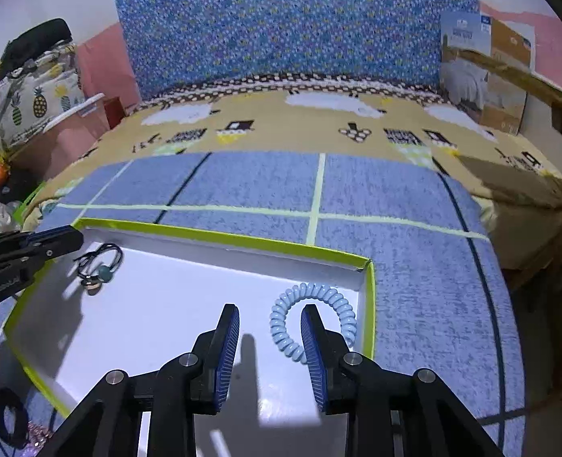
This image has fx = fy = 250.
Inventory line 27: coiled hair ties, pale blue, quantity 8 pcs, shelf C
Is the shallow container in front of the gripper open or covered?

It is open, with no lid on it.

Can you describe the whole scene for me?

A black two-fingered gripper hovers over a white container with a lime-green rim, which holds a pale blue coiled ring and a dark band with beads. The container rests on a blue checked cloth, with a yellowish patterned cloth behind it. Further back there are a speckled blue fabric, a cardboard box and a bag with a pineapple print.

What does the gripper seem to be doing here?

Reaching for a coiled hair tie

Okay, the teal bead at pixel (103,267) versus the spot at pixel (114,104): which one's closer to the camera? Reply in plain English.

Going with the teal bead at pixel (103,267).

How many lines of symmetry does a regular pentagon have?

A regular pentagon has five lines of symmetry.

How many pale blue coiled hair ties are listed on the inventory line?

The line lists 8 pieces.

